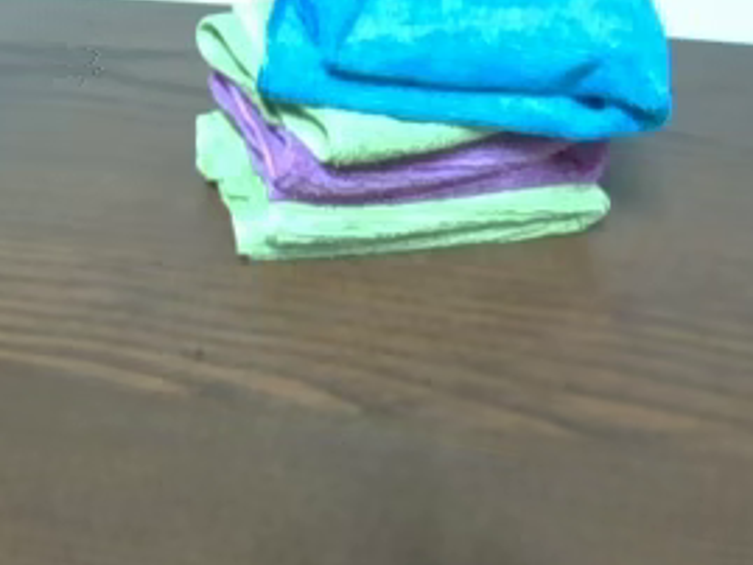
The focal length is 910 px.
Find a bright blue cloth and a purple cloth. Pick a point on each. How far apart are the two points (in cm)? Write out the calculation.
Bright blue cloth: pixel (468, 20), depth ≈ 32.6 cm
Purple cloth: pixel (505, 160), depth ≈ 36.0 cm
Difference across the image ≈ 4.5 cm
Depth difference = 36.0 − 32.6 = 3.4 cm
Total distance = √(difference across the image² + depth difference²) = √(4.5² + 3.4²) = 5.6 cm
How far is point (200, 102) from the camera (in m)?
0.48
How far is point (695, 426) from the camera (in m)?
0.31
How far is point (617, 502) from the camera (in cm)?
29.0
